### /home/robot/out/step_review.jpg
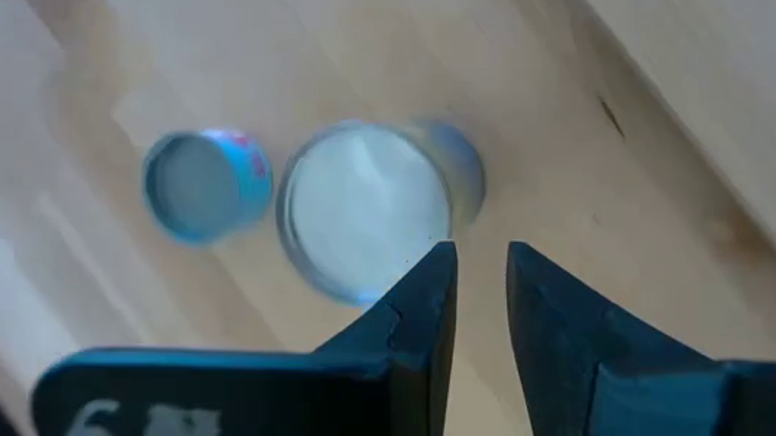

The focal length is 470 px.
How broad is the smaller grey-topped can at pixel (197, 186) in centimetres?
Best guess: 7.1 centimetres.
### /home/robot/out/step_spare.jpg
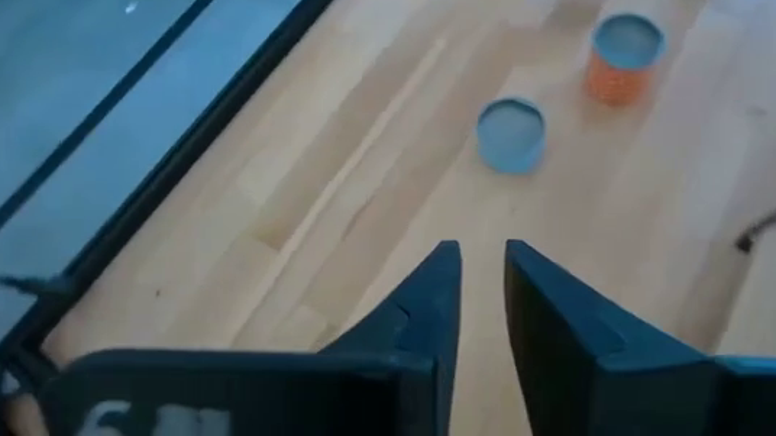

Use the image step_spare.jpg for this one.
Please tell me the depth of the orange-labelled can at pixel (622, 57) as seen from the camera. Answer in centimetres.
Its depth is about 42.8 centimetres.
